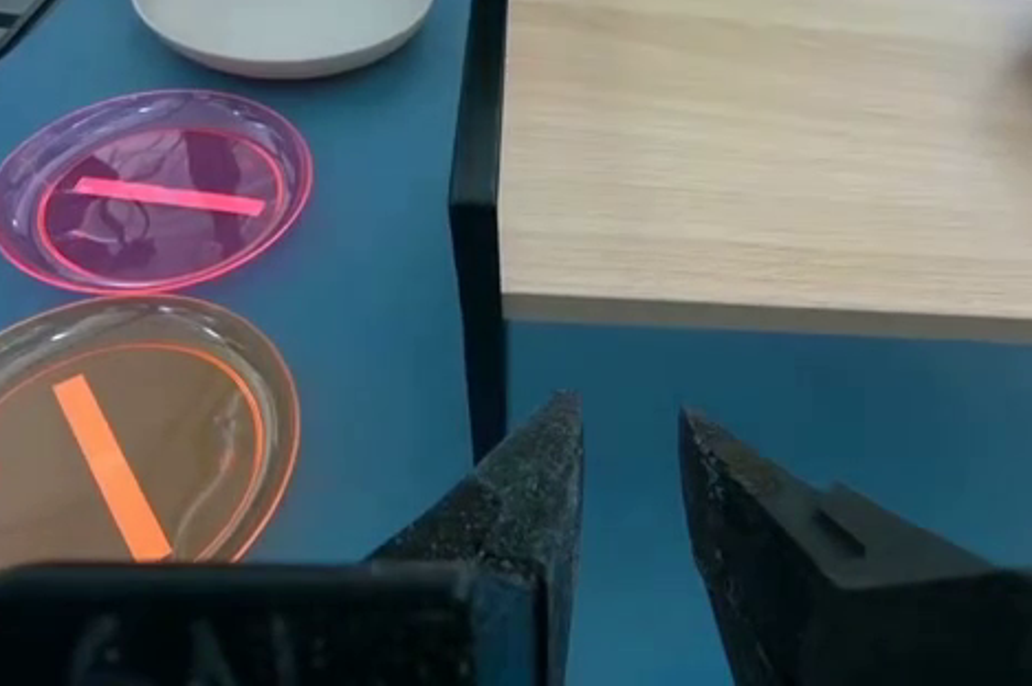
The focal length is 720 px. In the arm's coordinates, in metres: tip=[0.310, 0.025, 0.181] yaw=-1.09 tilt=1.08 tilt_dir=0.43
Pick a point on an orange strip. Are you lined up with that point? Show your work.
Orange strip: at (119, 489)
Where the gripper would land, going straight down: below the image
Error right in the image ~ -0.166 m
Error up in the image ~ 0.067 m
Image right, in the arm's axes = (cos(yaw), sin(yaw)) = (cos(-1.09), sin(-1.09)) = (0.462, -0.887)
Image up, in the arm's axes = (-sin(yaw), cos(yaw)) = (0.887, 0.462)
Move = error right * image right + error up * image up = -0.166 * (0.462, -0.887) + 0.067 * (0.887, 0.462) = (-0.017, 0.178) m
Goal = tip + move = (0.310, 0.025) + (-0.017, 0.178) = (0.293, 0.203) m
Length of the move = sqrt((-0.017)**2 + 0.178**2) = 0.179 m
Lined up (within 0.02 m)? 0.179 >= 0.02, so no
